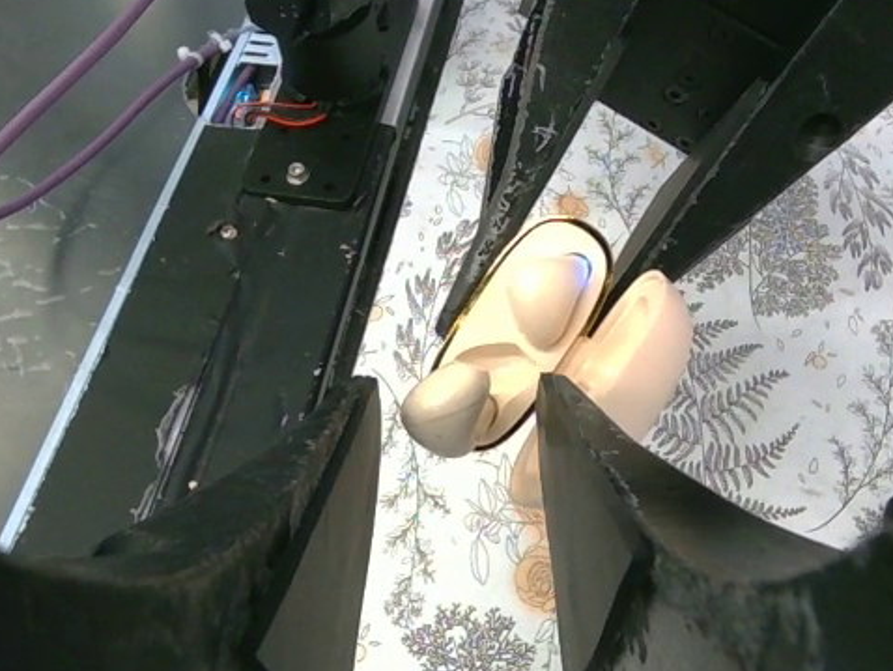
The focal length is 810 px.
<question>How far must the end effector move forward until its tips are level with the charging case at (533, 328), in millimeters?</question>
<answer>Roughly 14 millimeters ahead of the tips.</answer>
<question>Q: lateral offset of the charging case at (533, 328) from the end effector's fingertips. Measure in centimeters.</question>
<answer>Something like 1.5 centimeters right.</answer>
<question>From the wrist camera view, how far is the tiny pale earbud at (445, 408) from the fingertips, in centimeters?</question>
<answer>About 0.5 centimeters.</answer>
